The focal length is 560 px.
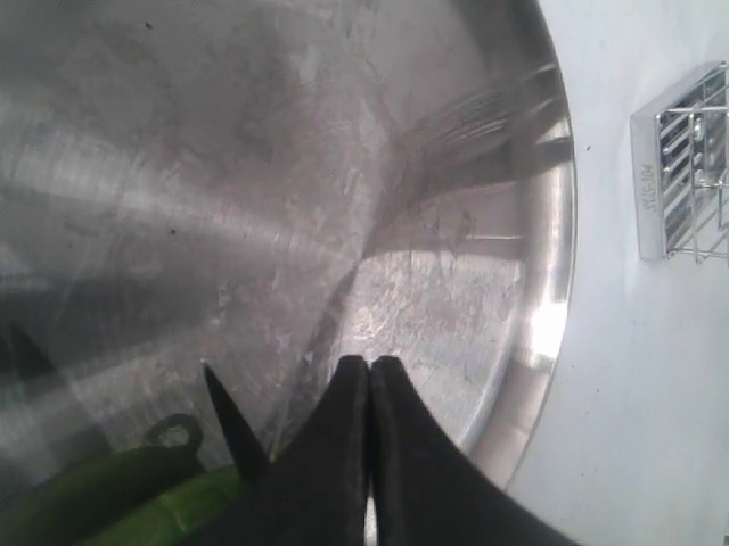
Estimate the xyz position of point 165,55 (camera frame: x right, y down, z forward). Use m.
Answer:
(-0.047, -0.046, 0.136)

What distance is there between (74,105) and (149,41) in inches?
0.93

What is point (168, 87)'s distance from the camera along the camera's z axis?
137 mm

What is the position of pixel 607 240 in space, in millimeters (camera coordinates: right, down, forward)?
(144, -4, 333)

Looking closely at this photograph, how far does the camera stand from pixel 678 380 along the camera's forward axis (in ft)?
1.501

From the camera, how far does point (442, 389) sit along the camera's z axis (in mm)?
224

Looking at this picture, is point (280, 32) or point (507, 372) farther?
point (507, 372)

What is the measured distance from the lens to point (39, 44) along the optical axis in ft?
0.387

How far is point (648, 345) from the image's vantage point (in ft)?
1.306

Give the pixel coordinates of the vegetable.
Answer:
(104, 501)

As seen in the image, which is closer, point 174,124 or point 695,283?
point 174,124

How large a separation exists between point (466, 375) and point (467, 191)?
0.077 m

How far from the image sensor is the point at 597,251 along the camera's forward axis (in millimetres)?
324

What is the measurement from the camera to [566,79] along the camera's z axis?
0.916ft

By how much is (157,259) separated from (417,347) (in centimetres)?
10.7

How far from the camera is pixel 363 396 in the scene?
0.096 metres

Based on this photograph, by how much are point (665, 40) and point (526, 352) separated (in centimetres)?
24.1

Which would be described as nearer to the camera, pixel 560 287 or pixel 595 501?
pixel 560 287
